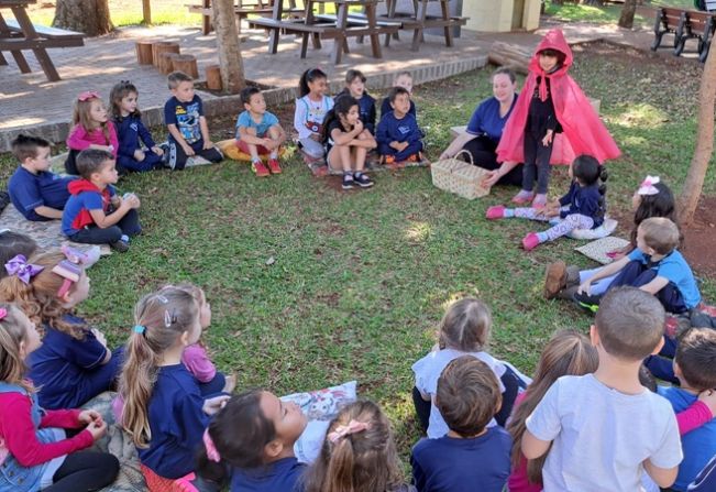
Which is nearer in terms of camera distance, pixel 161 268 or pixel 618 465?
pixel 618 465

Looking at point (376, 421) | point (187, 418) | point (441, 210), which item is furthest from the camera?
point (441, 210)

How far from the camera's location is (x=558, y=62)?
5410 millimetres

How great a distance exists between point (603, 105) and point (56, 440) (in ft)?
26.1

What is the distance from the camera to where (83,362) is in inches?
121

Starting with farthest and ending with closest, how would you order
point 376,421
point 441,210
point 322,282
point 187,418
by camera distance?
point 441,210, point 322,282, point 187,418, point 376,421

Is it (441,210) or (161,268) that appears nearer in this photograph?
(161,268)

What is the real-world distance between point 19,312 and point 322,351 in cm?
171

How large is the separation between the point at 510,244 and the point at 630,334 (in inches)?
120

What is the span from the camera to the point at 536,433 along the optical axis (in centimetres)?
213

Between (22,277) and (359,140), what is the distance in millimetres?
3687

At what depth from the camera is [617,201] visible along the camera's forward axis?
225 inches

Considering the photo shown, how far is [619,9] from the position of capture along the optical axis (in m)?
19.4

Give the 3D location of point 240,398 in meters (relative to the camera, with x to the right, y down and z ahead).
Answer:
(-0.39, 0.51, 2.13)

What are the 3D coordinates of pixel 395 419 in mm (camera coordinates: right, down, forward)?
(188, 874, 3230)

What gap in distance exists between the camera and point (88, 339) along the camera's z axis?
304 cm

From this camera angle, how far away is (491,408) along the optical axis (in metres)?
2.19

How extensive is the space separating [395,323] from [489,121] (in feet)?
9.35

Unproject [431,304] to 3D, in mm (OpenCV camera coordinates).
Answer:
(483, 382, 4207)

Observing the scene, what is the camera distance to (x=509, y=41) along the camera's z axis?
12664 millimetres

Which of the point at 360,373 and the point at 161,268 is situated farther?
the point at 161,268

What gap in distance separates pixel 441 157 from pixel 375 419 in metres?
4.51

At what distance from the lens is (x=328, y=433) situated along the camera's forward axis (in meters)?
1.98
